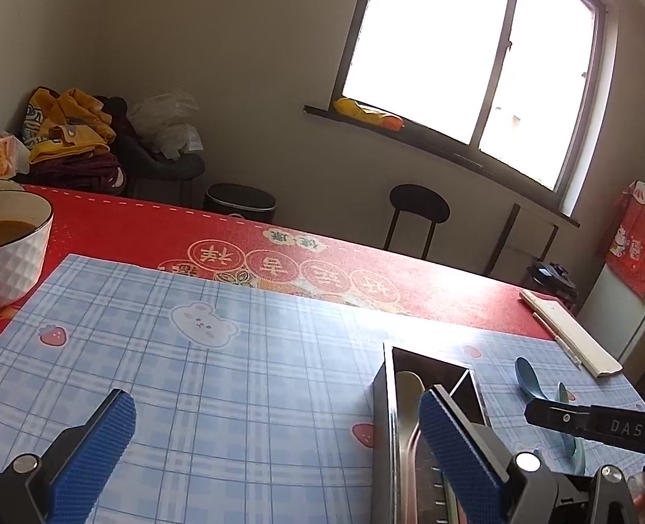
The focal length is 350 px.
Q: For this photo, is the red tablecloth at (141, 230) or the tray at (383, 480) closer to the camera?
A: the tray
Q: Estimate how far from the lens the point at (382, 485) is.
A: 18.5 centimeters
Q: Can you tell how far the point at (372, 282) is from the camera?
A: 49.6 centimeters
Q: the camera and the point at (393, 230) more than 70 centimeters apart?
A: yes
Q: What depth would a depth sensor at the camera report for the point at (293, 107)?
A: 114.6 centimeters
